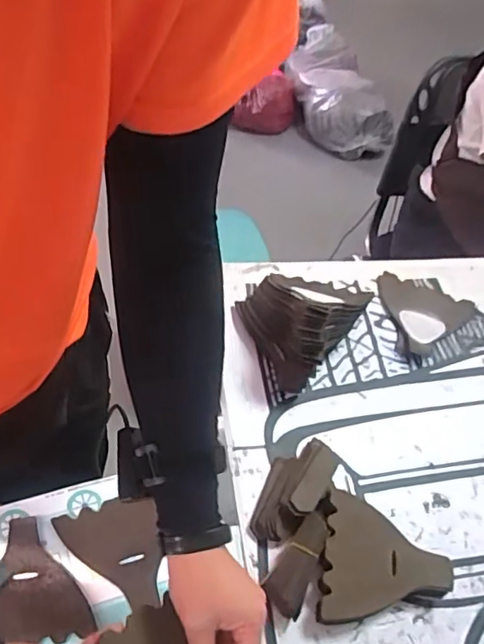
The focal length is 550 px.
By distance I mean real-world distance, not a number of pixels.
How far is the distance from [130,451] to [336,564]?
27.0 cm

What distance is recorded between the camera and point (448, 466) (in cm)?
74.1

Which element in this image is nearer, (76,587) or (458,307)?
(76,587)

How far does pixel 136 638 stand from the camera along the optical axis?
0.452 m

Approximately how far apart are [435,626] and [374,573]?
9.8 cm

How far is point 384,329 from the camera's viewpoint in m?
0.863

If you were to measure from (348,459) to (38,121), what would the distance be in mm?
564

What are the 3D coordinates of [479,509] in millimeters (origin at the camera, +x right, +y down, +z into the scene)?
(298, 244, 710)

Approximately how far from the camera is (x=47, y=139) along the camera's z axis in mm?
295

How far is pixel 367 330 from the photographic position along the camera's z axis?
86.1 cm

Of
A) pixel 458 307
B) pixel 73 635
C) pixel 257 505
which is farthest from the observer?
pixel 458 307

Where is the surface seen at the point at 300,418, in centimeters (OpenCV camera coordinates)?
(7.7, 13.6, 74.9)

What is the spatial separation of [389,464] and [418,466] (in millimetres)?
37

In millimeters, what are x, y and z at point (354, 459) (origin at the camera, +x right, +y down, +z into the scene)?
(143, 184, 717)

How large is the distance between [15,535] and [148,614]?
0.209 metres

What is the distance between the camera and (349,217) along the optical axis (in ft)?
8.226

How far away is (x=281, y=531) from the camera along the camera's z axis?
0.613m

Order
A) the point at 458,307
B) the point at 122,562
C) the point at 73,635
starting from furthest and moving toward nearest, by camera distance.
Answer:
1. the point at 458,307
2. the point at 122,562
3. the point at 73,635

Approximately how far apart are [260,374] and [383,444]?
0.187 metres

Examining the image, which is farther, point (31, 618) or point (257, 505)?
point (257, 505)

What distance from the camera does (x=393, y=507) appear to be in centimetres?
68.6

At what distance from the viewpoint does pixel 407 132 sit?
1.432 metres
